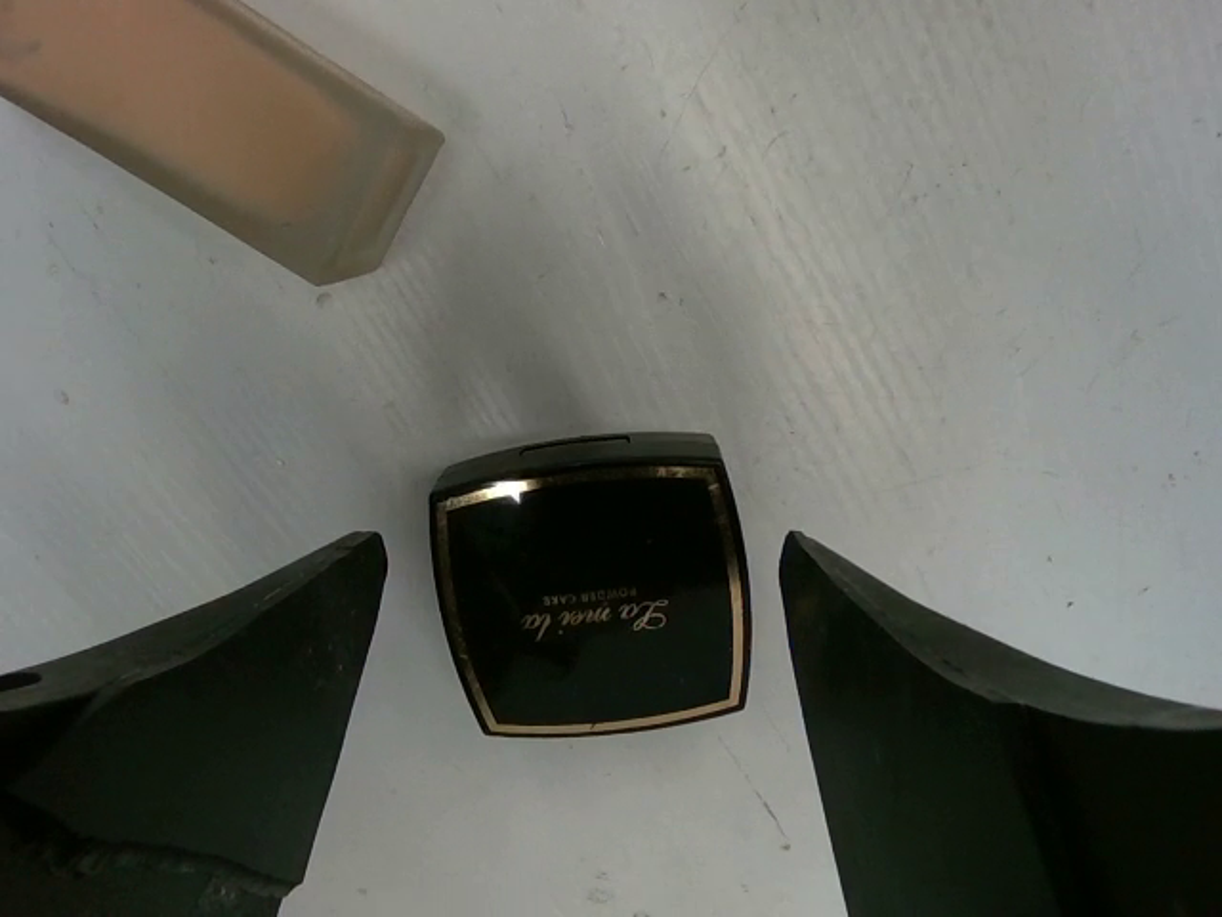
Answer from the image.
> Confirm or deny: the black compact at column 592, row 564 is wider than 0.1 m. Return a boolean.
False
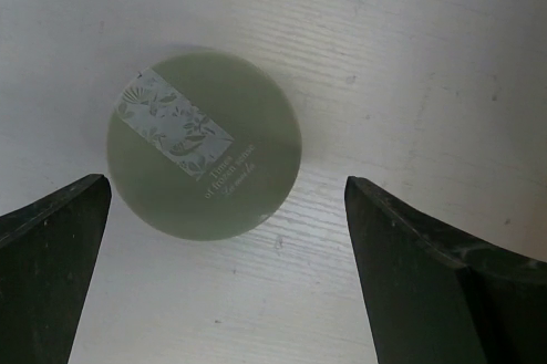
> Confirm or deny: the pale green round compact at column 203, row 141 is wider than 0.1 m. Return a boolean.
False
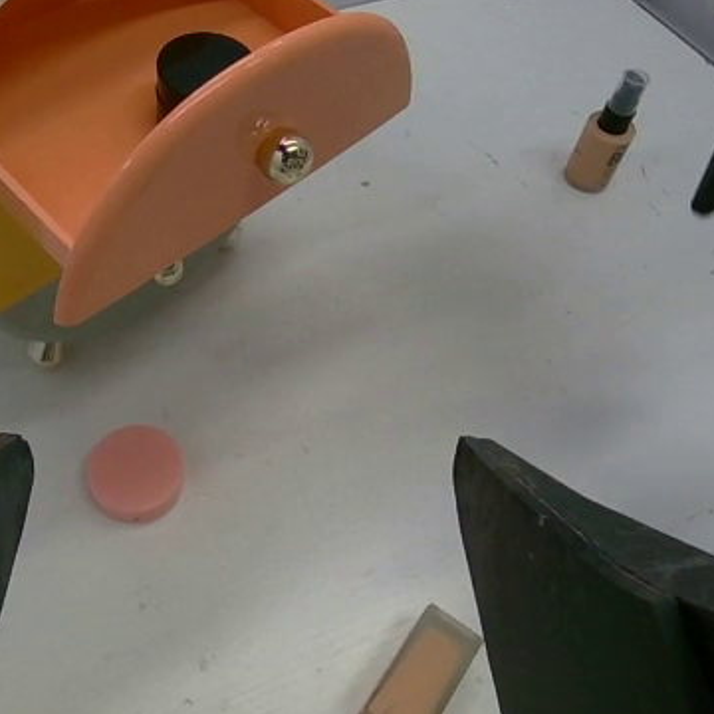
> Confirm or deny: the pink round compact at column 137, row 459 is wider than 0.031 m. Return a boolean.
True
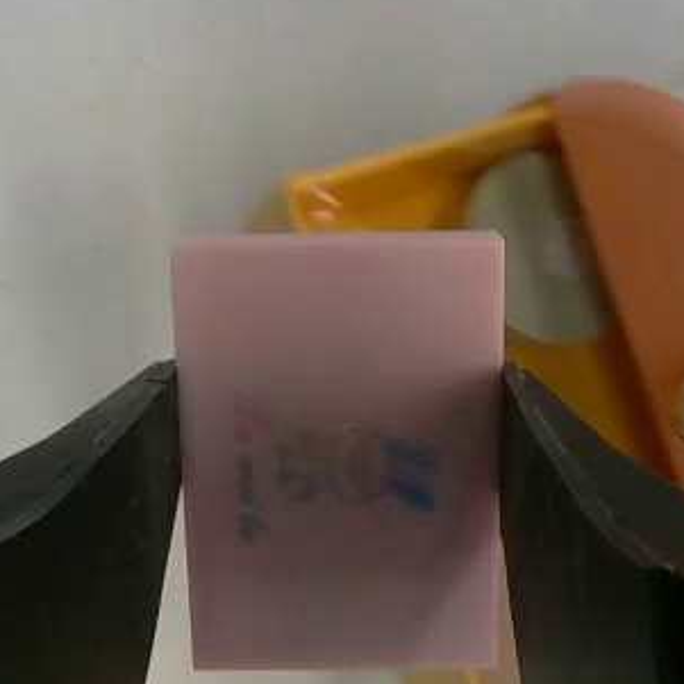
> Confirm or deny: the pink rectangular compact at column 342, row 355 is wider than 0.03 m. Return a boolean.
True
